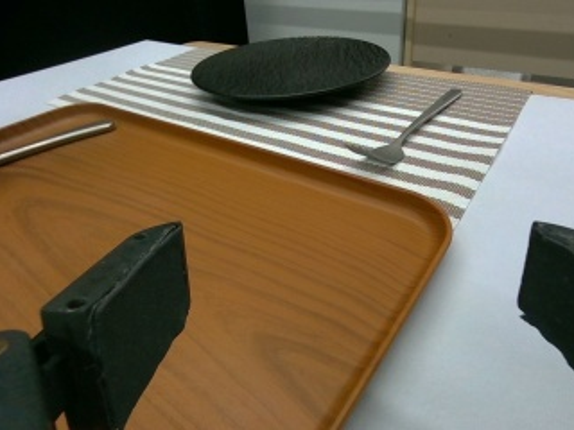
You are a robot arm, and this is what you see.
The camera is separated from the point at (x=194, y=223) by 235 millimeters.
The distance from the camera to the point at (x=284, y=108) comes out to 369 millimeters.
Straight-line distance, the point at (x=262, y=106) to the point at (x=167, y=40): 1171 millimeters.
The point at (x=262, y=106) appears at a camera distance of 379 millimeters.
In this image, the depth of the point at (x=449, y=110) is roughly 334 millimeters.
